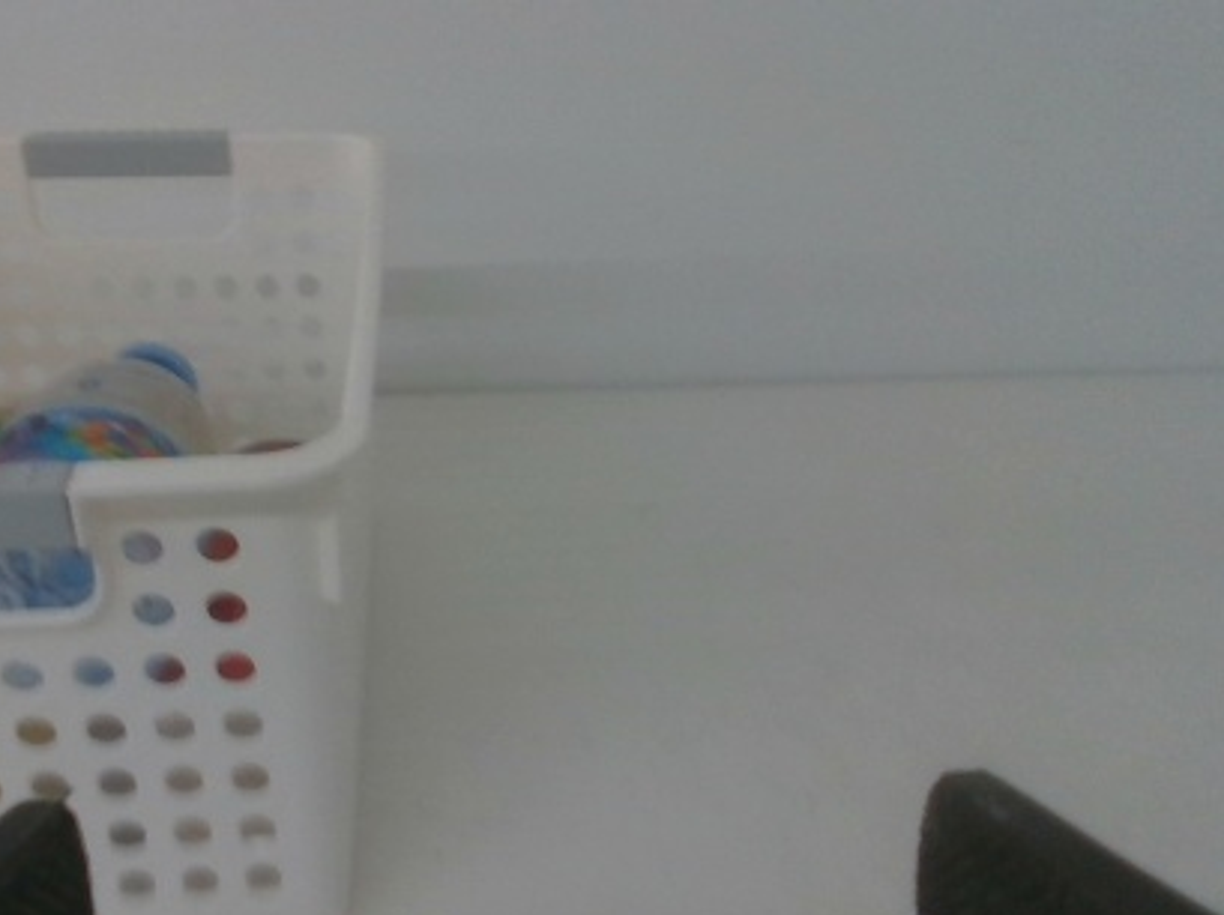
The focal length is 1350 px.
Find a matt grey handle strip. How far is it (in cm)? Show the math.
Location: (127, 156)
Opposite edges: (22, 155), (228, 155)
Apparent size = 228 - 22 = 206 px
Real size ≈ 7.2 cm
Distance = focal length * real size / apparent size = 1350 * 7.2 / 206 = 47.2 cm
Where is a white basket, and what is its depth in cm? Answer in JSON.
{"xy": [252, 539], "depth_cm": 26.4}
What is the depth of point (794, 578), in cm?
49.1
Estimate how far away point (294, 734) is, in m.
0.302
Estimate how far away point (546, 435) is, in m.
0.597
